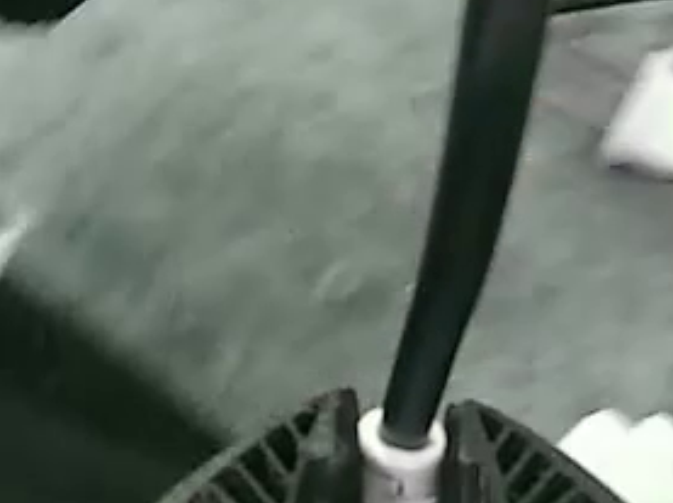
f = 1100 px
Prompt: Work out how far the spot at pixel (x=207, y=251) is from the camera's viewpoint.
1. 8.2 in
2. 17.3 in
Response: 1. 8.2 in

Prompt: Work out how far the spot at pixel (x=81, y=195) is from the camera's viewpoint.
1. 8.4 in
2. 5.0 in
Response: 1. 8.4 in

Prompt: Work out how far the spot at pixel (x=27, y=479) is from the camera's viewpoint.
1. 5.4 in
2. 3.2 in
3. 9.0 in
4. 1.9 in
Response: 1. 5.4 in

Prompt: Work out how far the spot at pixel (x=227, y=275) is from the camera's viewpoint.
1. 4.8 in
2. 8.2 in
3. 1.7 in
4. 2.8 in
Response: 2. 8.2 in

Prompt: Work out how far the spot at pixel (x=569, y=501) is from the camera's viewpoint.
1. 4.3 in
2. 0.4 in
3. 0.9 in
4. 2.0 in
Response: 1. 4.3 in

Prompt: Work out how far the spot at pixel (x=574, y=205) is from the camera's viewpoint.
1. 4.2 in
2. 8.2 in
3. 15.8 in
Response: 2. 8.2 in

